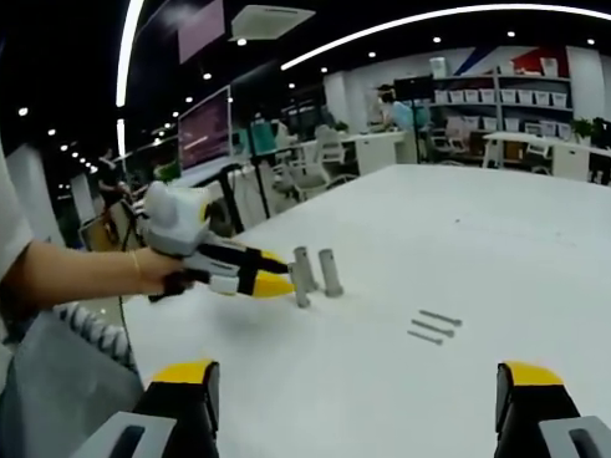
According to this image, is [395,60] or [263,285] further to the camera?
[395,60]

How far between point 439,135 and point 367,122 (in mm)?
2083

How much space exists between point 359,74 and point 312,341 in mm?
6842

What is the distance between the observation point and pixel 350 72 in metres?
5.84

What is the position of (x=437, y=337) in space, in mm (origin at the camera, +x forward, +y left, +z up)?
(234, -135, -114)

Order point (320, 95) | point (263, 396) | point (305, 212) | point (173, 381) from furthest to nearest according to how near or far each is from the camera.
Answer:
point (320, 95)
point (305, 212)
point (263, 396)
point (173, 381)

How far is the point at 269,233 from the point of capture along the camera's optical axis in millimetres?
651

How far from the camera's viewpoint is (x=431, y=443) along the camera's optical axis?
5.24 inches

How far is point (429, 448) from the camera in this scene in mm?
129

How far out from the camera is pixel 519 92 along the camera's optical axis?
10.334 feet

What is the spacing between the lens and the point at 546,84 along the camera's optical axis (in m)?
2.65

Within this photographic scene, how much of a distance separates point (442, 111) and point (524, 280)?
5.55 meters

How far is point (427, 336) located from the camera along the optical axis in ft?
0.79

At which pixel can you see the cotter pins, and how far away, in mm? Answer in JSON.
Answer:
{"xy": [432, 327], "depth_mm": 249}

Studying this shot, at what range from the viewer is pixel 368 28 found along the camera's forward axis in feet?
11.72

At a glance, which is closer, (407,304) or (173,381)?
(173,381)

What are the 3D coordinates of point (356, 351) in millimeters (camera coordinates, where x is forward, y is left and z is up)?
(251, -50, -128)

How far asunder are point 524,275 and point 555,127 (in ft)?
16.94
